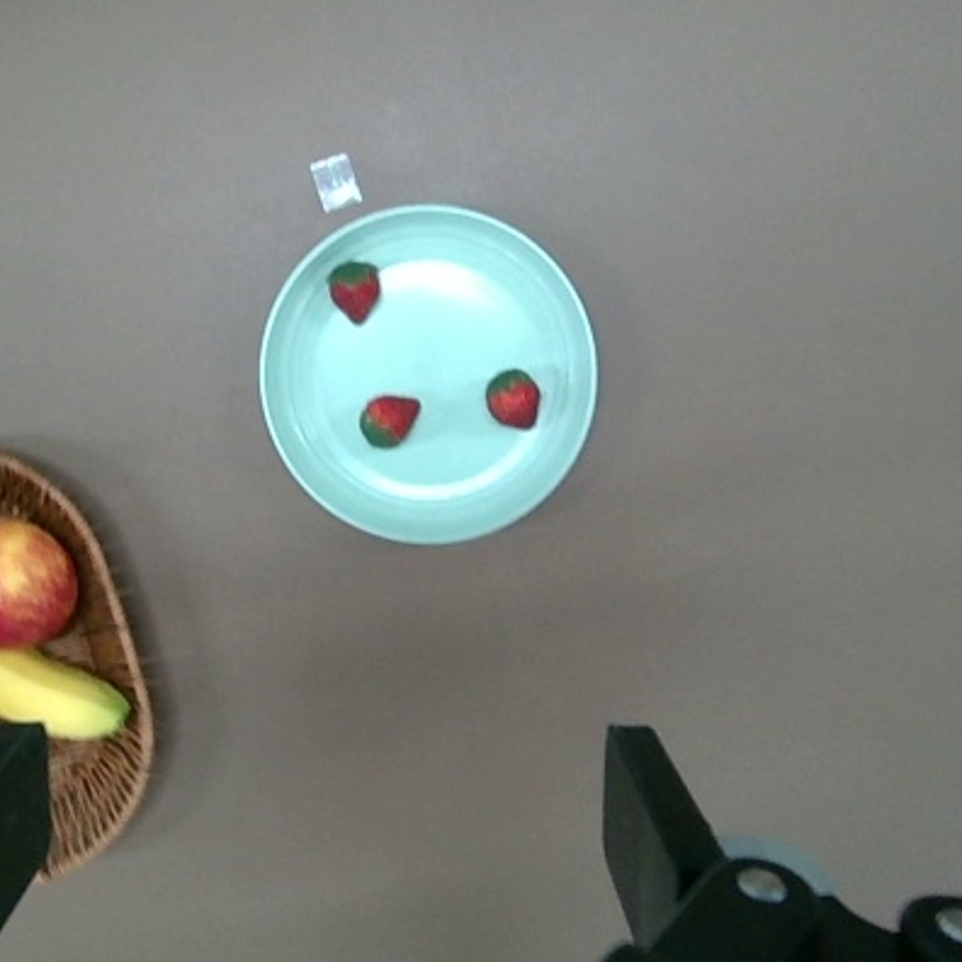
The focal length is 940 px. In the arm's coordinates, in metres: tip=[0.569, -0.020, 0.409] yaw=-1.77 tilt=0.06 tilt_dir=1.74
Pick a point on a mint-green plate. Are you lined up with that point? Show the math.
Mint-green plate: pixel (474, 304)
Where the gripper would land: (407, 421)
Offset right in the picture ≈ 0.041 m
Offset up in the picture ≈ 0.068 m
Picture right, in the arm's axes = (cos(yaw), sin(yaw)) = (cos(-1.77), sin(-1.77)) = (-0.198, -0.980)
Picture up, in the arm's axes = (-sin(yaw), cos(yaw)) = (0.980, -0.198)
Move = offset right × picture right + offset up × picture up = 0.041 × (-0.198, -0.980) + 0.068 × (0.980, -0.198) = (0.059, -0.054) m
Target = tip + move = (0.569, -0.020) + (0.059, -0.054) = (0.628, -0.074) m
Distance to move = √(0.059² + (-0.054)²) = 0.080 m
Lined up (within 0.02 m)? 0.080 ≥ 0.02, so no
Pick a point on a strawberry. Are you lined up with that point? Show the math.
Strawberry: pixel (513, 397)
Where the gripper would land: (407, 421)
Offset right in the picture ≈ 0.062 m
Offset up in the picture ≈ 0.015 m
Picture right, in the arm's axes = (cos(yaw), sin(yaw)) = (cos(-1.77), sin(-1.77)) = (-0.198, -0.980)
Picture up, in the arm's axes = (-sin(yaw), cos(yaw)) = (0.980, -0.198)
Move = offset right × picture right + offset up × picture up = 0.062 × (-0.198, -0.980) + 0.015 × (0.980, -0.198) = (0.002, -0.064) m
Target = tip + move = (0.569, -0.020) + (0.002, -0.064) = (0.571, -0.084) m
Distance to move = √(0.002² + (-0.064)²) = 0.064 m
Lined up (within 0.02 m)? 0.064 ≥ 0.02, so no
